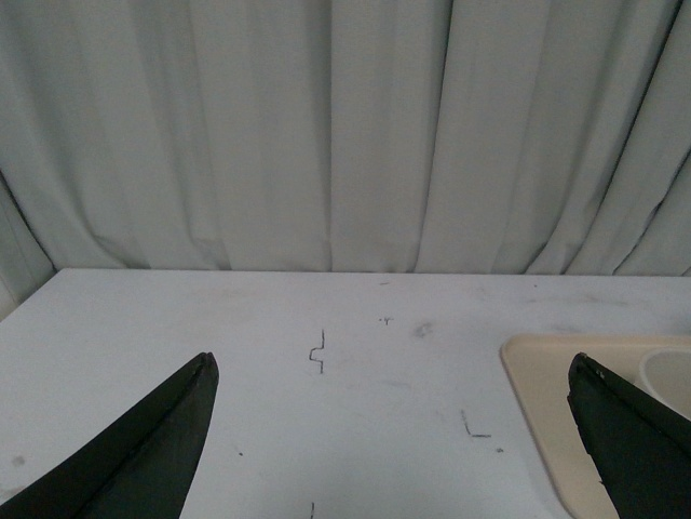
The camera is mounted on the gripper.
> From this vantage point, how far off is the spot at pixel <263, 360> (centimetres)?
about 47.1 cm
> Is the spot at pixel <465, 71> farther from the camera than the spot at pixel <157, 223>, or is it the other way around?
the spot at pixel <157, 223>
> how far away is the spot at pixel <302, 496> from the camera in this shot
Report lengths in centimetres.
about 33.8 cm
